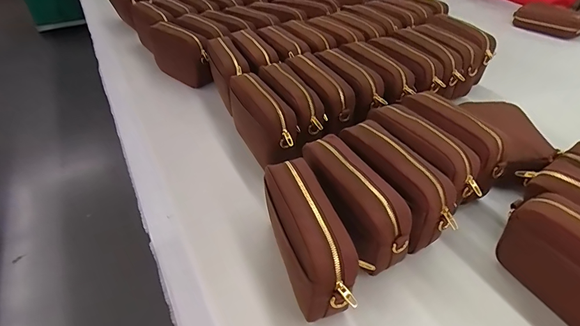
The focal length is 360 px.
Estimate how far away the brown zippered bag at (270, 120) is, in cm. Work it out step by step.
Opposite edges: (250, 73), (279, 163)
Real size ≈ 17.5 cm
Size in the image = √((279 − 250)² + (163 − 73)²) = 95 px
Depth = focal length × real size / size in the image = 360 × 17.5 / 95 = 66.3 cm
